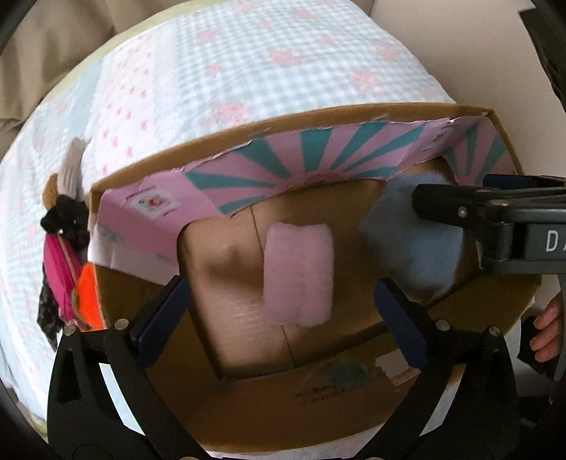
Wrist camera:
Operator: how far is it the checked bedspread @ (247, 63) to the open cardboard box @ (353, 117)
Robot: 0.191 m
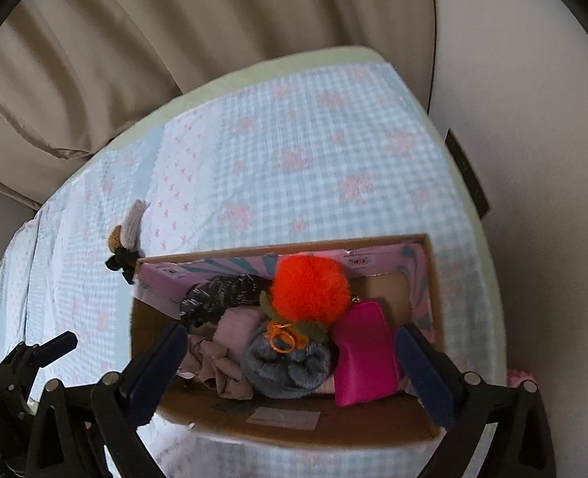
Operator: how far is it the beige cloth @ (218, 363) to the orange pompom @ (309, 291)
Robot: 0.127 m
